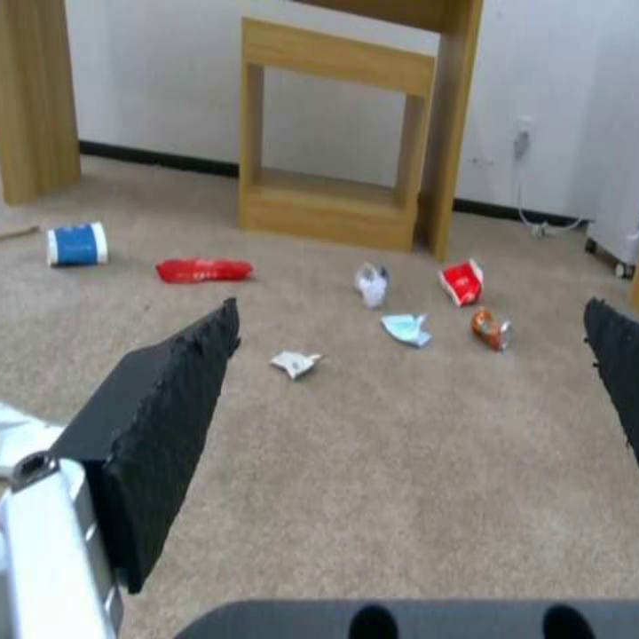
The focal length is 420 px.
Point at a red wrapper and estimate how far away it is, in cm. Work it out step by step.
Pixel: (175, 272)
Opposite edges: (158, 272), (252, 269)
Size in the image = √((252 − 158)² + (272 − 269)²) = 94 px
Physical size ≈ 21.6 cm
Depth = focal length × physical size / size in the image = 420 × 21.6 / 94 = 96.5 cm
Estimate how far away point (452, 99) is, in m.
1.361
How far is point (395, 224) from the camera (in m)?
1.415
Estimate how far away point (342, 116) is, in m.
1.859
